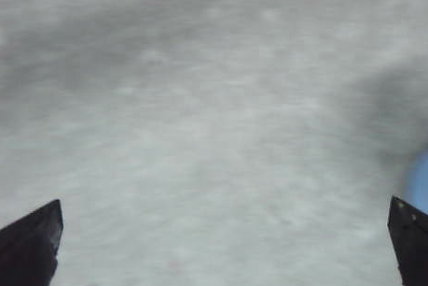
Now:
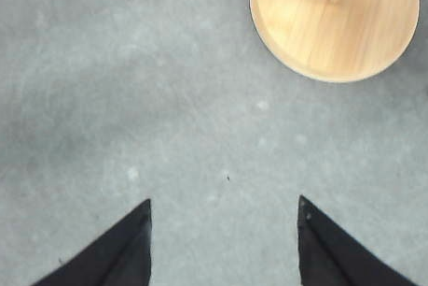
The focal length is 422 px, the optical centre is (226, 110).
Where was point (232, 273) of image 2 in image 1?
[151, 200]
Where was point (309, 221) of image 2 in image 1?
on the gripper
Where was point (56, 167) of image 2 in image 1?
out of view
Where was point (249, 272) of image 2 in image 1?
[175, 199]
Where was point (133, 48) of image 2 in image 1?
out of view
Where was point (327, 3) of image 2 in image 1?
out of view
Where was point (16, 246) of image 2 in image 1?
out of view
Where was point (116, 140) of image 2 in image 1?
out of view
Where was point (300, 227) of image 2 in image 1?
on the gripper
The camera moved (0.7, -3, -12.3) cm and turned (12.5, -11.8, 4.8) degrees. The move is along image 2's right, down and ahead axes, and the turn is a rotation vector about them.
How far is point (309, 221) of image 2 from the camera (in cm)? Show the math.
In image 1: it moves with the camera, so can't triangulate
Estimated depth ≈ 11.0 cm
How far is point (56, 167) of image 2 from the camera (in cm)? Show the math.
In image 1: out of view, so can't triangulate
Estimated depth ≈ 35.5 cm
